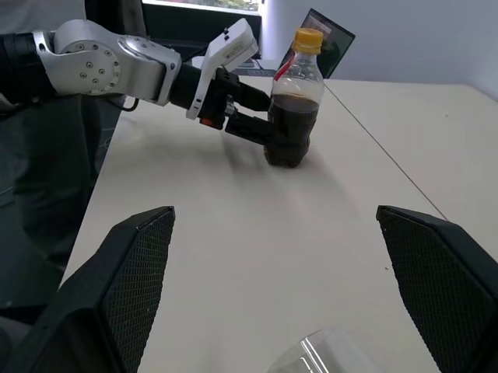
To grasp the yellow cap, the gripper must open about 29mm.
